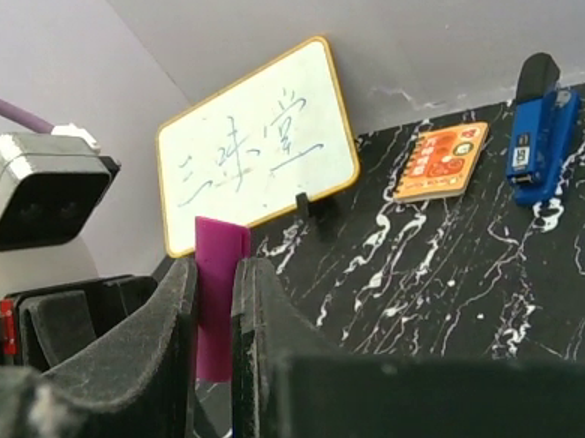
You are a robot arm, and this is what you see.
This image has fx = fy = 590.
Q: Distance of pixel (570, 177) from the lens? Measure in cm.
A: roughly 50.7 centimeters
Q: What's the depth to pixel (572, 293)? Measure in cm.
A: roughly 42.4 centimeters
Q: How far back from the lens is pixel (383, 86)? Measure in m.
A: roughly 0.753 meters
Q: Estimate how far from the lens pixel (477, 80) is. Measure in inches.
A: roughly 26.6 inches
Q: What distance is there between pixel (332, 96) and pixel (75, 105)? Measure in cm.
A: roughly 38.3 centimeters
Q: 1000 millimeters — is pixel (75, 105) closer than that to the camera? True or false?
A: true
